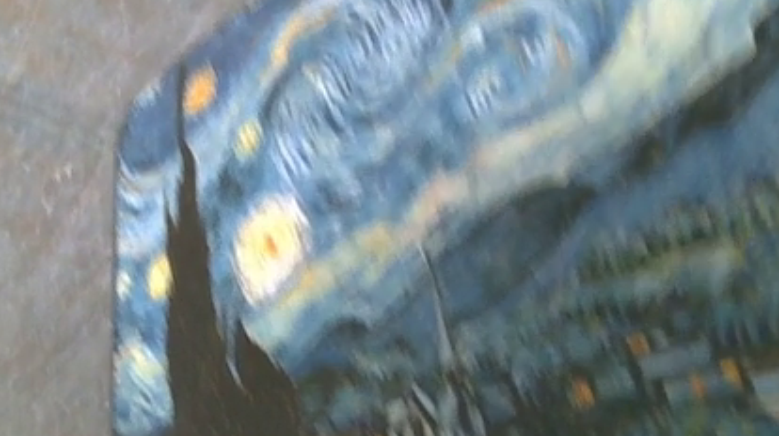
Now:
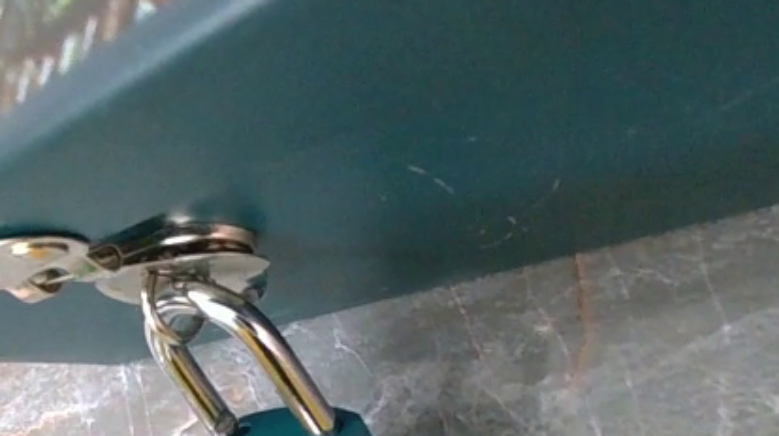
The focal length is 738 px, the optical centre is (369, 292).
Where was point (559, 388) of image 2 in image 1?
out of view
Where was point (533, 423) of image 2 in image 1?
out of view
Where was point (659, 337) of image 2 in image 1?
out of view
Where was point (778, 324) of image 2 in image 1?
out of view
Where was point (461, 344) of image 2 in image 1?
out of view
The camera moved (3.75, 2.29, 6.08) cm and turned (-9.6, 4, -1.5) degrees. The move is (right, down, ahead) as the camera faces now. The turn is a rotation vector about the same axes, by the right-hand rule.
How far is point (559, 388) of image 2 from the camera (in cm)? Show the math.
In image 1: out of view, so can't triangulate
Depth: about 10.0 cm
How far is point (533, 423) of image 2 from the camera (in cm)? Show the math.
In image 1: out of view, so can't triangulate
Depth: about 10.2 cm
